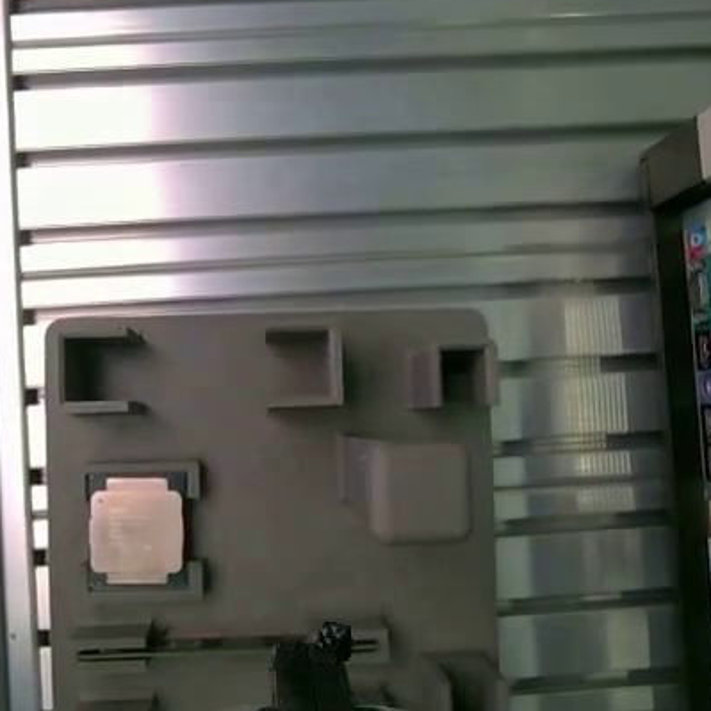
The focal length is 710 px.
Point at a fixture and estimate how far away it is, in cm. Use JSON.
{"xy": [266, 441], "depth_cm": 34.6}
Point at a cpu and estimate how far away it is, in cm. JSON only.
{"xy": [136, 533], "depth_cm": 32.9}
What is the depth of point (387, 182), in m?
0.36
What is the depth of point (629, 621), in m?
0.35
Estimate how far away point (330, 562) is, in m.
0.34
